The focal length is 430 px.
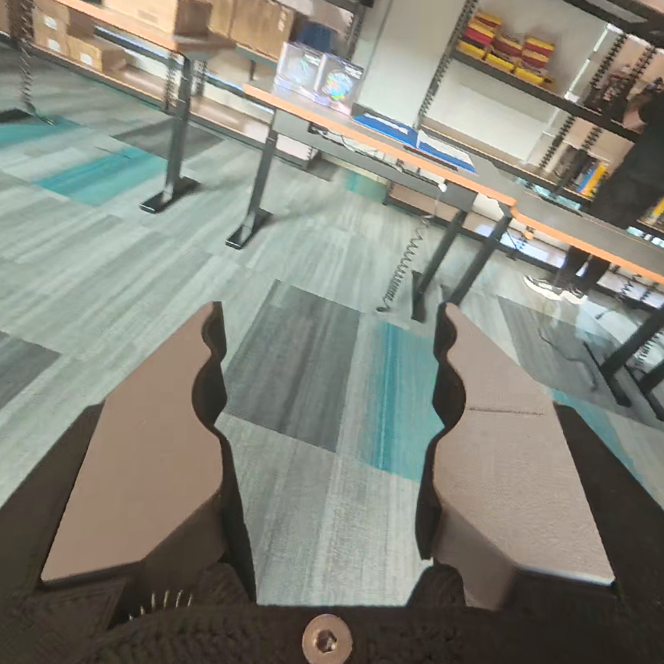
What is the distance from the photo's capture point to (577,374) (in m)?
2.488

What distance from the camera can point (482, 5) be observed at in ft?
11.284

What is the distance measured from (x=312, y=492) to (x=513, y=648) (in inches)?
50.84

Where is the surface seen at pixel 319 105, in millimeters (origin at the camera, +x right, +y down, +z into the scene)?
(-58, -1012, 1973)

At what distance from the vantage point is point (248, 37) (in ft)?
10.955

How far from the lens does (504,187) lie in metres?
1.999

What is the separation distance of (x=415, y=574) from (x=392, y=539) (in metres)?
0.106

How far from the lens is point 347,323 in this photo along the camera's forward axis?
2051 mm

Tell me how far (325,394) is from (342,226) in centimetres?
168.1

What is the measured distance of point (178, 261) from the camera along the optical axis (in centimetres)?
196.0

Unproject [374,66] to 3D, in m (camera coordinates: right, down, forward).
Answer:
(0.361, -2.242, 3.747)

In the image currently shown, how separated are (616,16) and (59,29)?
417.5cm

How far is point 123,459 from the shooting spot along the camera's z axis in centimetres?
7.8

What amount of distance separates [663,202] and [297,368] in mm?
3505

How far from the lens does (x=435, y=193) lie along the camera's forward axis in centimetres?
189.0

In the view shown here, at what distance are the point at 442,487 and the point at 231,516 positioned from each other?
36 millimetres

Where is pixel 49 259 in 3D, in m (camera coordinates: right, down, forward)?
(-1.091, -0.273, 1.677)

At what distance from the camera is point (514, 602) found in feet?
0.200
